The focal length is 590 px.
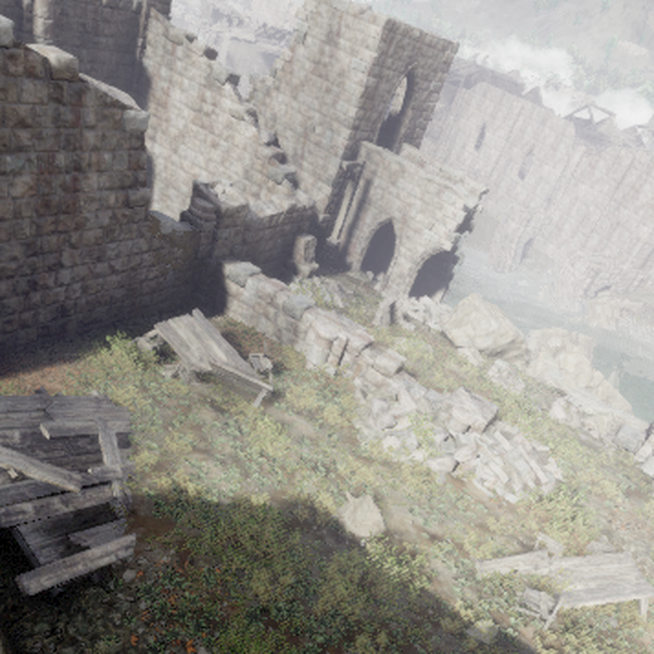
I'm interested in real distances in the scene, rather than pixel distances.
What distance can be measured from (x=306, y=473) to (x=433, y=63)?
21907mm

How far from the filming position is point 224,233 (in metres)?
19.1

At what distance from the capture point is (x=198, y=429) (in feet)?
45.1

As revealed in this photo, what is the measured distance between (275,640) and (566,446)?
12.0 metres

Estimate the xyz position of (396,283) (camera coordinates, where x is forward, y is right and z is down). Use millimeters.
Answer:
(27319, 3141, -1841)

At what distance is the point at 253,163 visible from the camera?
2383 cm

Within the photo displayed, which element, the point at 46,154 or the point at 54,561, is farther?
the point at 46,154

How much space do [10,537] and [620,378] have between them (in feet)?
105

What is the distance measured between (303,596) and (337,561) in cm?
111

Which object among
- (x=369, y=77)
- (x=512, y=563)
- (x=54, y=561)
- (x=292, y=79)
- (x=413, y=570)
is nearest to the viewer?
(x=54, y=561)

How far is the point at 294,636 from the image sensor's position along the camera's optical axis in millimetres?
9263

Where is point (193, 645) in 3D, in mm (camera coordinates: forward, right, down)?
(8590, -2116, 5032)

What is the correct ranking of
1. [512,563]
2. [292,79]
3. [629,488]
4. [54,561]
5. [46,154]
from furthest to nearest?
[292,79] → [629,488] → [46,154] → [512,563] → [54,561]

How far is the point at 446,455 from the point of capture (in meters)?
15.0

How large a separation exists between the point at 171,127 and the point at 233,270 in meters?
9.61

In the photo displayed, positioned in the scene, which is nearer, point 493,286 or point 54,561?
point 54,561

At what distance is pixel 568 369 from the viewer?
2600 cm

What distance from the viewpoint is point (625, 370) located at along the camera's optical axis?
35066mm

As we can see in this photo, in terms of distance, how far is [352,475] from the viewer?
537 inches

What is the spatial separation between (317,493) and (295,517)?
2.96ft

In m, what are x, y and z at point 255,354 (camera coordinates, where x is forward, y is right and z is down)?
(16.44, -2.01, 0.84)

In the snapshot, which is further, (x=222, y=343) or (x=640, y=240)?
(x=640, y=240)

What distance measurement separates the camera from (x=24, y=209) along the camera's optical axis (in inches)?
519
